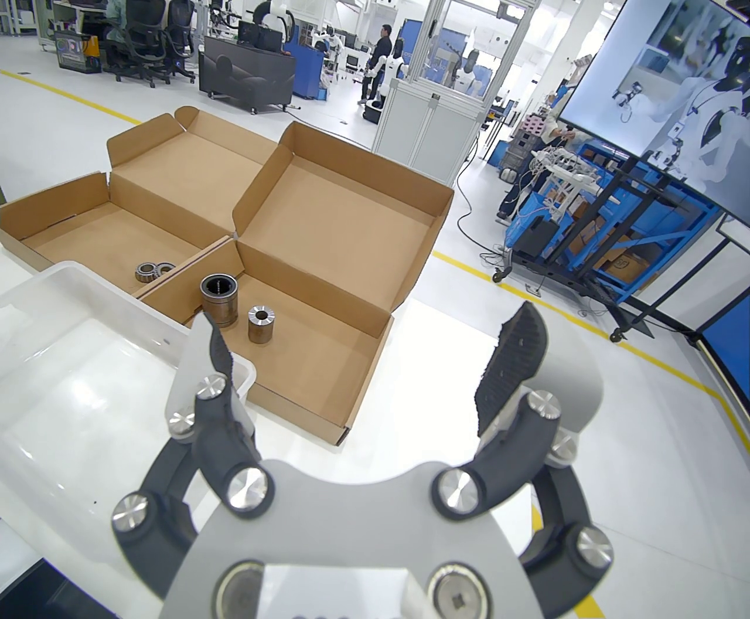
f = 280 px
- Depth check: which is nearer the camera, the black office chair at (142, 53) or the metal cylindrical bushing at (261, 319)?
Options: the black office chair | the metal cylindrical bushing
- the metal cylindrical bushing
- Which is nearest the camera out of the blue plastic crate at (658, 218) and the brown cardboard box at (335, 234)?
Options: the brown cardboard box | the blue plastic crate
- the brown cardboard box
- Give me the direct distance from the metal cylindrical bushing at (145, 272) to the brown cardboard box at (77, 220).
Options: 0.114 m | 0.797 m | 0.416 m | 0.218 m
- 0.218 m
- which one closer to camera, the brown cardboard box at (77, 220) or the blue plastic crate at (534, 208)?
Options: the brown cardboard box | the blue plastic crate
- the brown cardboard box
